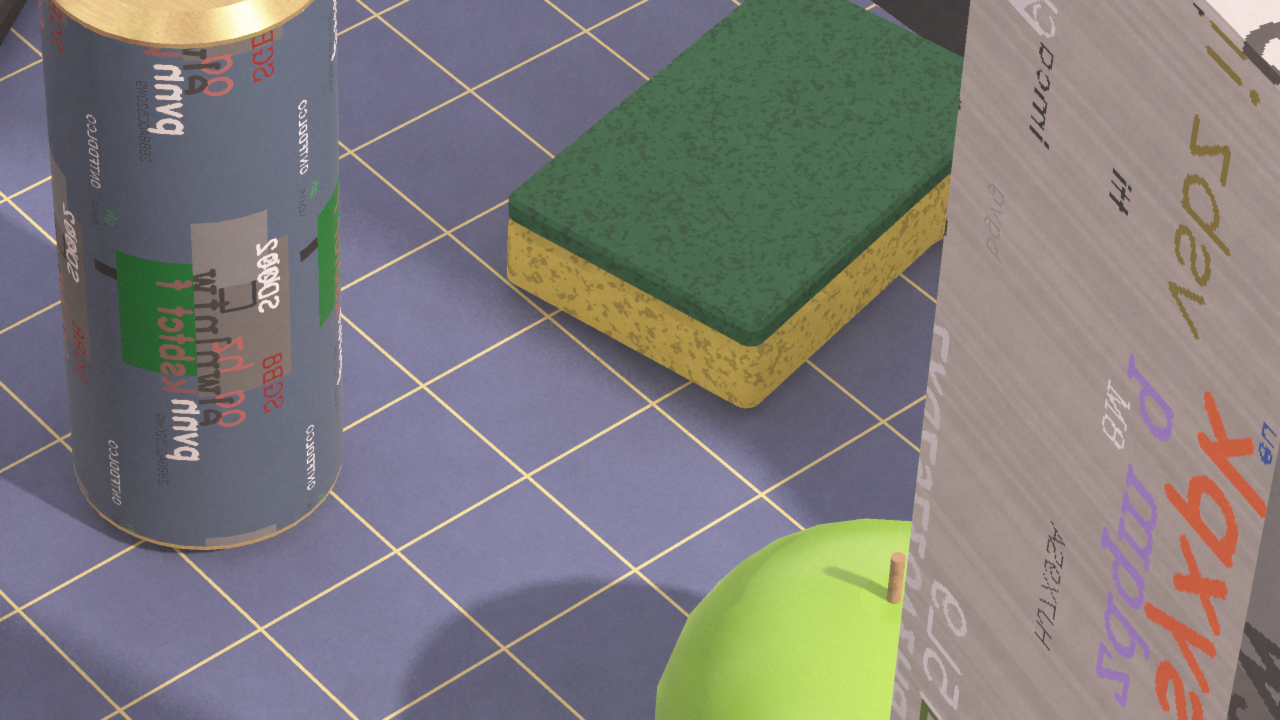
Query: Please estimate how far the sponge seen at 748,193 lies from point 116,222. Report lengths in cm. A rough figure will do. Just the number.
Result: 16
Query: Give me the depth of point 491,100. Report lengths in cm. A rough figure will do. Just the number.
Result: 95
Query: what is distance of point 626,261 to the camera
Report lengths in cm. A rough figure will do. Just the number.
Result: 88
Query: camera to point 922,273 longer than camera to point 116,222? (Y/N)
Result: Y
